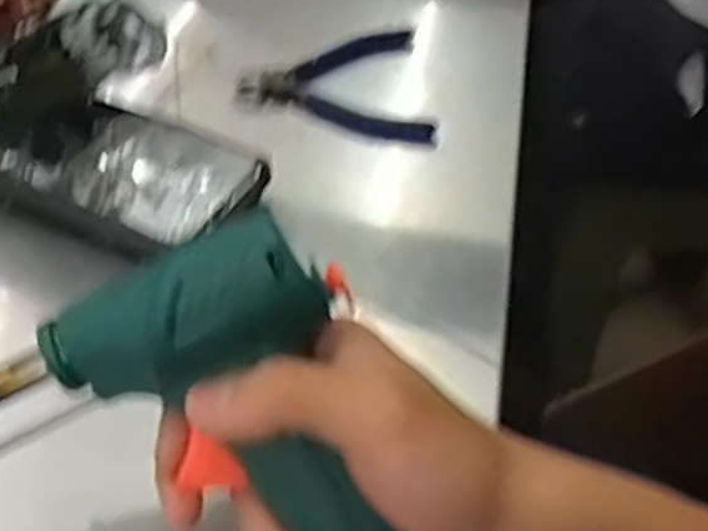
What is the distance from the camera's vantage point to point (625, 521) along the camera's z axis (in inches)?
11.02

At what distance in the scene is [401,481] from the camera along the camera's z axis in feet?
0.839

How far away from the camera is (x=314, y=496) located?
273 millimetres

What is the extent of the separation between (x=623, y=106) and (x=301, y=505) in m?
0.575

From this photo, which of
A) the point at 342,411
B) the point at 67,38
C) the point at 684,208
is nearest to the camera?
the point at 342,411

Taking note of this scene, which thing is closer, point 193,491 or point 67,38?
point 193,491

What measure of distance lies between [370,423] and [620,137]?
0.583m

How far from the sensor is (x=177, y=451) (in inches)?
10.89

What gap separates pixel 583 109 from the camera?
0.752 m

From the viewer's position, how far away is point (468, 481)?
26.1 centimetres

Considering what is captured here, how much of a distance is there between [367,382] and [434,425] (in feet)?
0.083

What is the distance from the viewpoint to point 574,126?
76.8 centimetres

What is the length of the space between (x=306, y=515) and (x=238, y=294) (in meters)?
0.077

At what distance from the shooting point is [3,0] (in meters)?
0.588

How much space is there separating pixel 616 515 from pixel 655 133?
1.767 ft

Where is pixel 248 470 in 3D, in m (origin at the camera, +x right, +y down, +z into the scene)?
(-0.034, 0.067, 0.273)

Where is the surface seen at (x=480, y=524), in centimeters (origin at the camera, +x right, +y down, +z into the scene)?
(4.0, 8.2, 26.9)

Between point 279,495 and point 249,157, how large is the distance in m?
0.224

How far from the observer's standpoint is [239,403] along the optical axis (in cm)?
25.3

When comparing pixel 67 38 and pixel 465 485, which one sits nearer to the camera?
pixel 465 485

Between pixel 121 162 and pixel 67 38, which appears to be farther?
pixel 121 162

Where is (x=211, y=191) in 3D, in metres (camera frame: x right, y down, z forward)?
(-0.076, -0.039, 0.436)

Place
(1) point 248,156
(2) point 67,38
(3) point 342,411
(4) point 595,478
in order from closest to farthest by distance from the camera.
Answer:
(3) point 342,411
(4) point 595,478
(2) point 67,38
(1) point 248,156
